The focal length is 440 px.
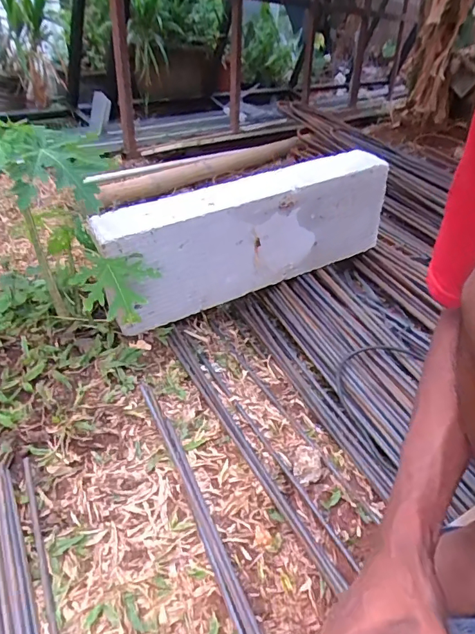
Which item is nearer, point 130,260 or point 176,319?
point 130,260

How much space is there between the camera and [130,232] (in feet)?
2.30

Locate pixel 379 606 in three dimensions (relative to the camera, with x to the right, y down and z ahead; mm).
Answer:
(102, 208, 320)

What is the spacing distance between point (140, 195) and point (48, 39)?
150.4cm

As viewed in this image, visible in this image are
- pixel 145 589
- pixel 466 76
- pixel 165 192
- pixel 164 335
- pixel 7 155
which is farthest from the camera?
pixel 466 76

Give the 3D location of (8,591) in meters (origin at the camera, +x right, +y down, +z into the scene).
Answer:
(-0.234, 0.279, 0.452)

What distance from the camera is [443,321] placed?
41.9 cm

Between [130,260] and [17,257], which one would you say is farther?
[17,257]

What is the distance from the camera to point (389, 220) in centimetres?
134.9

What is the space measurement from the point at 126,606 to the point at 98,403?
27.8cm

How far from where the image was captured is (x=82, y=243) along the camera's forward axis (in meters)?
0.76

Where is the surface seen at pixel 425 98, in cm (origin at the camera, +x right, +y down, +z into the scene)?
(84.3, -97.9, 198.6)

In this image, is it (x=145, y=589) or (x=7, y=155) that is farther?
(x=7, y=155)

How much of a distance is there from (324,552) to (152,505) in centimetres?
21.3

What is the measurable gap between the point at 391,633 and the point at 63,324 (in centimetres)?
66.3

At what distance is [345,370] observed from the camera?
73.9 centimetres

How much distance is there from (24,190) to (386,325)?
0.67m

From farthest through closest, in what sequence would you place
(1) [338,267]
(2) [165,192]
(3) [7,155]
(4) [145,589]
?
(2) [165,192] > (1) [338,267] > (3) [7,155] > (4) [145,589]

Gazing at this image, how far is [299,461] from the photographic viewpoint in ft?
1.95

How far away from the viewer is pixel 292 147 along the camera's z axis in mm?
1823

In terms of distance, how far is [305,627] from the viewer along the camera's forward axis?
0.46 m

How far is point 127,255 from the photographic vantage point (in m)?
0.70

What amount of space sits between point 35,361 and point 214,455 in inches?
13.23
